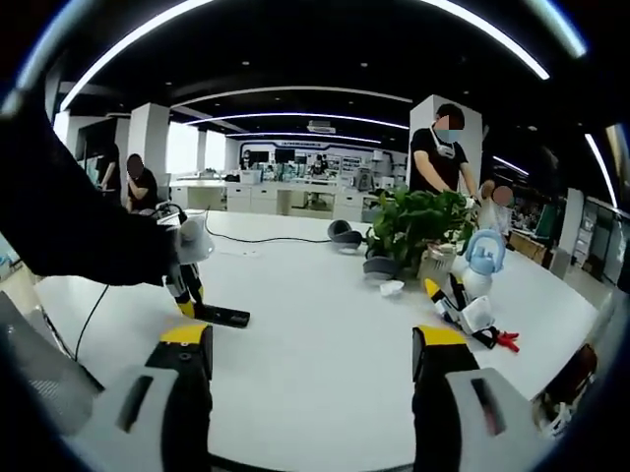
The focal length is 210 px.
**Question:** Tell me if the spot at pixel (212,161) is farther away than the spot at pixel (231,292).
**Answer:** yes

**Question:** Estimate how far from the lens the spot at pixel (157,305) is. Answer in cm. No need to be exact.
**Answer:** approximately 35 cm

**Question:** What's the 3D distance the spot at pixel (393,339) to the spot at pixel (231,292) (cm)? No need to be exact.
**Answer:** approximately 37 cm

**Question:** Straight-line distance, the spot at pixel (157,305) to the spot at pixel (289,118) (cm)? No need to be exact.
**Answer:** approximately 486 cm

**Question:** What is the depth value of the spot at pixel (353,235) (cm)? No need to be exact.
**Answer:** approximately 73 cm

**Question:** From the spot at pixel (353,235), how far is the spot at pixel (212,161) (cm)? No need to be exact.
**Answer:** approximately 494 cm

